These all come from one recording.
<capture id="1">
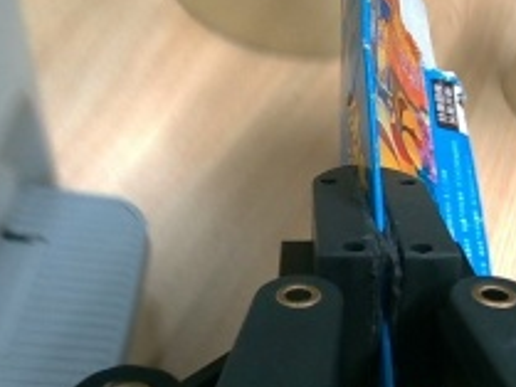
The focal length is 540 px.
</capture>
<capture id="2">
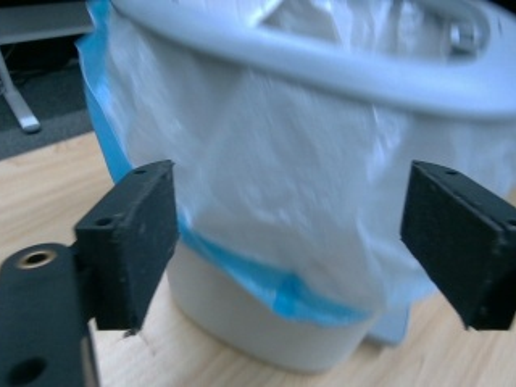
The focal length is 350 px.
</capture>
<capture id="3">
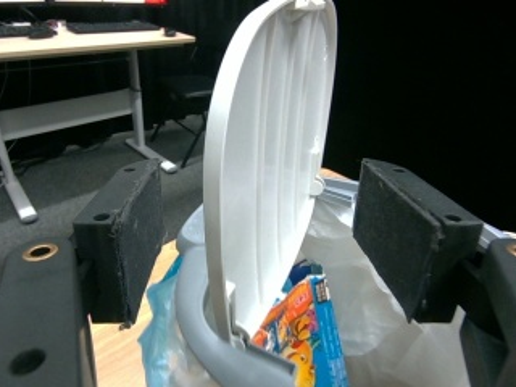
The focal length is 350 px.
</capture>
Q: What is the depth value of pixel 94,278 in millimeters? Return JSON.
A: {"answer_mm": 74}
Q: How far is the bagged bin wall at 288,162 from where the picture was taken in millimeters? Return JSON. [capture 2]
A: {"answer_mm": 130}
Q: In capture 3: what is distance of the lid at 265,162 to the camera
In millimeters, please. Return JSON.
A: {"answer_mm": 163}
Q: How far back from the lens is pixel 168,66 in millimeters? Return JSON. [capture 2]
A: {"answer_mm": 136}
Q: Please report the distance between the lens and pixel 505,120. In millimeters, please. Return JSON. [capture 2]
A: {"answer_mm": 118}
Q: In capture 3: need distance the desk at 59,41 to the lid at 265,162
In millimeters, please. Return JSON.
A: {"answer_mm": 1556}
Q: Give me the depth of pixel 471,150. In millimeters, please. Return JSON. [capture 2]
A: {"answer_mm": 125}
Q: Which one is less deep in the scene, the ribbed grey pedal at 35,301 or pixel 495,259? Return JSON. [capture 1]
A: {"answer": "ribbed grey pedal at 35,301"}
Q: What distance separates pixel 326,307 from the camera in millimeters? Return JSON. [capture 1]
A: {"answer_mm": 75}
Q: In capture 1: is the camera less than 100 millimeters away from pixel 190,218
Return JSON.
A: {"answer": false}
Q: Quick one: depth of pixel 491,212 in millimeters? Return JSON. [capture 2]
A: {"answer_mm": 72}
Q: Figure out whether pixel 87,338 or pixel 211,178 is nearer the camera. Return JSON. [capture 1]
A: {"answer": "pixel 87,338"}
